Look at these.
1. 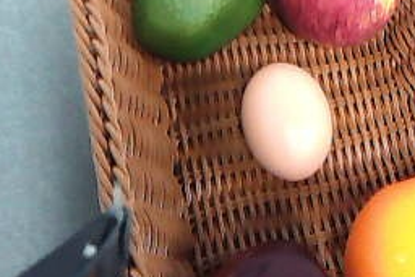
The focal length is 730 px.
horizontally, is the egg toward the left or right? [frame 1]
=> right
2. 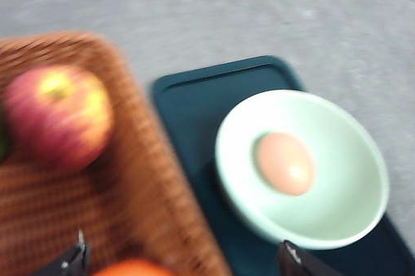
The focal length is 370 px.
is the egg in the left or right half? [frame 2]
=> right
